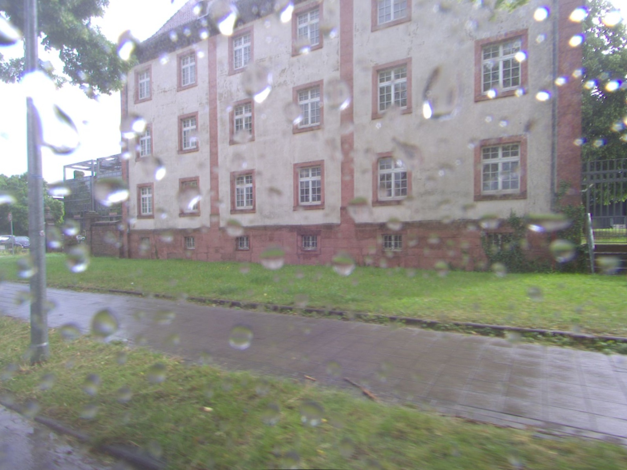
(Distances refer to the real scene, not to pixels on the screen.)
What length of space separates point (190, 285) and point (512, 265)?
33.8 ft

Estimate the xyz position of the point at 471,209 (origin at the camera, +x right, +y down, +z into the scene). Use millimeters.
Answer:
(5517, -855, 13650)

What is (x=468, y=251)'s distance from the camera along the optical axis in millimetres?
13644

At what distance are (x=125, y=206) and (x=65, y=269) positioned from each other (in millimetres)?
10176

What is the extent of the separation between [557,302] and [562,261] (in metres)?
6.76

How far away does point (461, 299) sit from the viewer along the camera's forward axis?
712 cm

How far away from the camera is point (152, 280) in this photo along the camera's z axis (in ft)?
35.2

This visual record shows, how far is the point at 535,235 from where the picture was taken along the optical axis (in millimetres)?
12657

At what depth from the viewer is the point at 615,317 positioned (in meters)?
5.40

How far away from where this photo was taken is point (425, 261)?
1442 cm

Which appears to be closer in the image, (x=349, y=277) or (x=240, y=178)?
(x=349, y=277)

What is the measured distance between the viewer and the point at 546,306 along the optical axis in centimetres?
634

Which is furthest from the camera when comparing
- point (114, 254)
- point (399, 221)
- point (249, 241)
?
point (114, 254)

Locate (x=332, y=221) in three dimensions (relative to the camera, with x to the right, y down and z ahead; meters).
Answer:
(0.77, -0.55, 16.40)

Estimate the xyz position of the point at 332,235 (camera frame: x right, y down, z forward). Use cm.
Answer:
(77, 0, 1634)

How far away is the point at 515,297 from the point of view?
23.8ft

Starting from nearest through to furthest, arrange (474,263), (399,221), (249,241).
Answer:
(474,263), (399,221), (249,241)

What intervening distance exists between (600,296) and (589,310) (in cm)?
152

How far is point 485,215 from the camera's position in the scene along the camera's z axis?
44.0ft

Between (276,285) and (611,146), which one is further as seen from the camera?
(611,146)

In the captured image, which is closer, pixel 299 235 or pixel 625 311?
pixel 625 311

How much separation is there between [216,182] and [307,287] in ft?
41.0

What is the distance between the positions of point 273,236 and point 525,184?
33.7 feet
